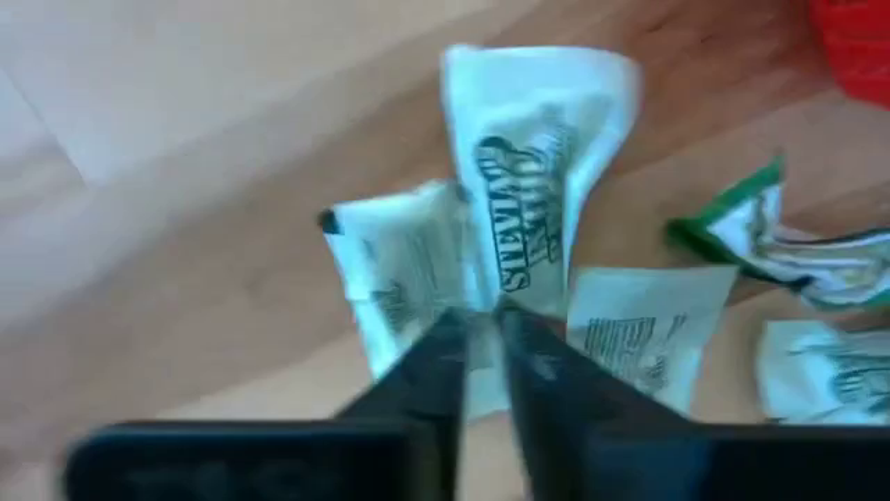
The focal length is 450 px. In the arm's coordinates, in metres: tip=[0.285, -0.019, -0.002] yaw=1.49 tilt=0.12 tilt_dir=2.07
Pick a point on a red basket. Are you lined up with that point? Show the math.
Red basket: pixel (848, 50)
Spot straight below the gripper: (490, 333)
Offset right in the picture ~ 0.067 m
Offset up in the picture ~ 0.063 m
Picture right, in the arm's axes = (cos(yaw), sin(yaw)) = (cos(1.49), sin(1.49)) = (0.081, 0.997)
Picture up, in the arm's axes = (-sin(yaw), cos(yaw)) = (-0.997, 0.081)
Move = offset right * picture right + offset up * picture up = 0.067 * (0.081, 0.997) + 0.063 * (-0.997, 0.081) = (-0.057, 0.072) m
New position = tip + move = (0.285, -0.019) + (-0.057, 0.072) = (0.228, 0.053) m
Distance to move = sqrt((-0.057)**2 + 0.072**2) = 0.092 m
Lined up (within 0.02 m)? 0.092 >= 0.02, so no
